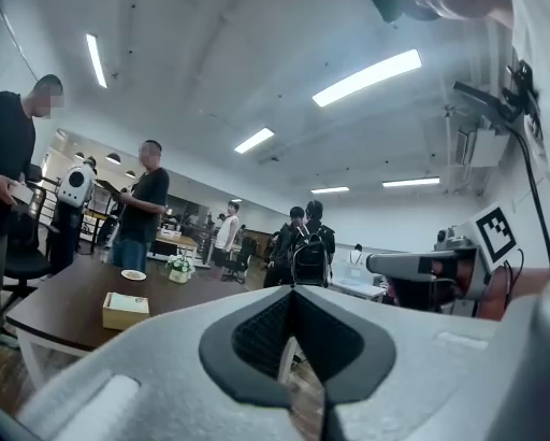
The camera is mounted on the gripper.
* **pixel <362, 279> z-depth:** 2.2 metres.
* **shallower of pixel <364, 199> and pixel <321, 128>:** Pixel <321, 128>.
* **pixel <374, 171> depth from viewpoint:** 3.6 metres.
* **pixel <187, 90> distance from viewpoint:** 2.7 metres.
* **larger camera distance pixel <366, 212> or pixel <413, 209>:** Pixel <366, 212>.
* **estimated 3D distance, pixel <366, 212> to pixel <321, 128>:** 2.9 metres.
